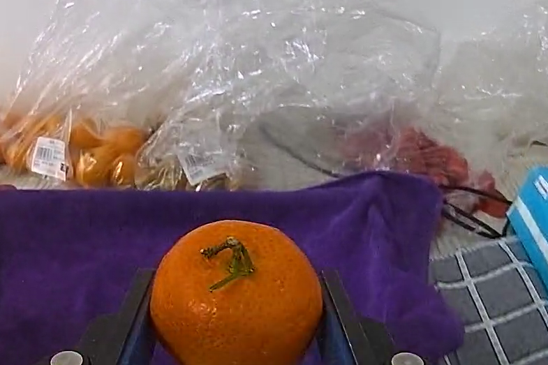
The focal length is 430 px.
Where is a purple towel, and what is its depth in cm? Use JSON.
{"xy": [33, 264], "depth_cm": 30.9}
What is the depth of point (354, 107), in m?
0.31
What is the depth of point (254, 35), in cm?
30.6
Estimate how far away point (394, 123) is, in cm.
31.2
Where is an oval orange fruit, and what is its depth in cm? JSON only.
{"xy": [234, 289], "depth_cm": 9.4}
